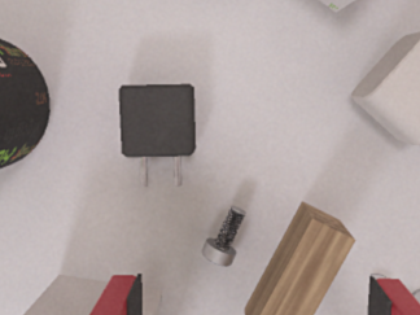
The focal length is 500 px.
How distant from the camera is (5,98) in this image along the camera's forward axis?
0.226m

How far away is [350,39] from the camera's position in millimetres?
272

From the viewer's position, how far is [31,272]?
0.301 metres

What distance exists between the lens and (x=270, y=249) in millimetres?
293

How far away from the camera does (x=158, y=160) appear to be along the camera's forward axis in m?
0.287

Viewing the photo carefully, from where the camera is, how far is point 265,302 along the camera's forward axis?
261mm

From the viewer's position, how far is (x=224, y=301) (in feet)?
0.980

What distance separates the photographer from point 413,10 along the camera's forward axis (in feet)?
0.880

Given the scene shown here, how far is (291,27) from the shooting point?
273 millimetres
